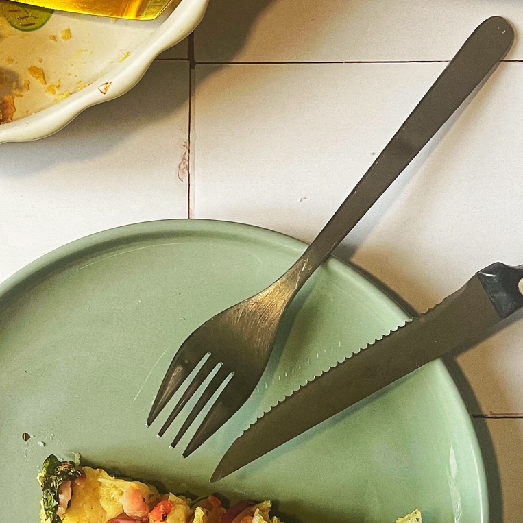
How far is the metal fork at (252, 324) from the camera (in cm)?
44.5
